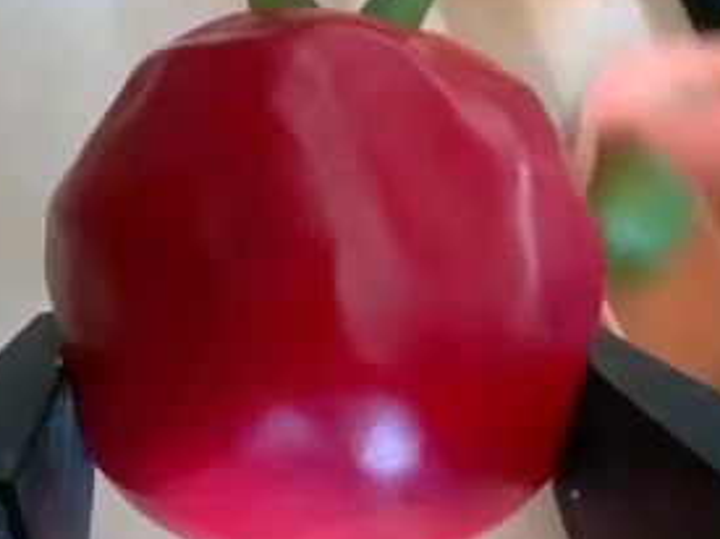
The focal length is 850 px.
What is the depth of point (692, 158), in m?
0.331
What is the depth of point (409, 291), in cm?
7.6
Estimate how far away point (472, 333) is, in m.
0.077
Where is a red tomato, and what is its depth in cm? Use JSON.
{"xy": [323, 236], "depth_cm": 7.5}
